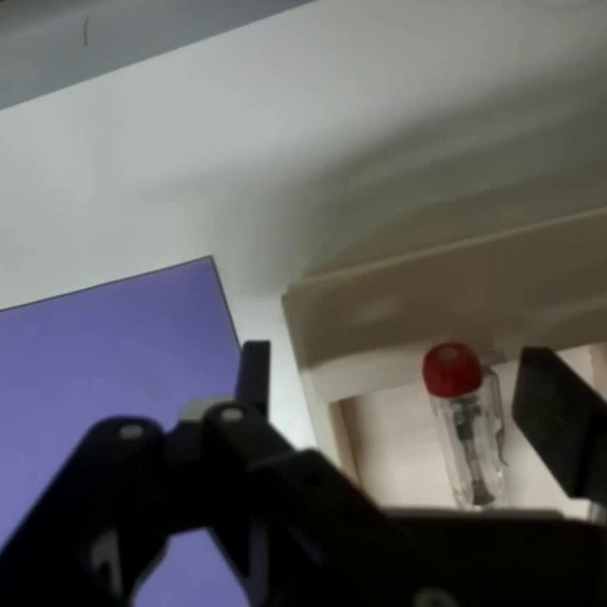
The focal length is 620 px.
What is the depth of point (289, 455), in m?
0.10
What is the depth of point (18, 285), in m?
0.21
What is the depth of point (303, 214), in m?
0.20
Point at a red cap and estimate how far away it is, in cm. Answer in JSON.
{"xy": [452, 369], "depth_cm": 17.4}
